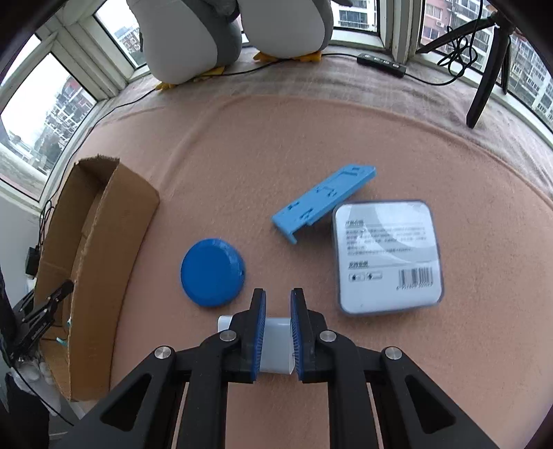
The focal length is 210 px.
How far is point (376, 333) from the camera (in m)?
0.122
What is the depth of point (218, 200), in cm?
17.6
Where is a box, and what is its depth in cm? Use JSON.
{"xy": [106, 206], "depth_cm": 12.8}
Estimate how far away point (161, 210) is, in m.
0.188
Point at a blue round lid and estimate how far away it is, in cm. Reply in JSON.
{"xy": [212, 268], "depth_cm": 14.4}
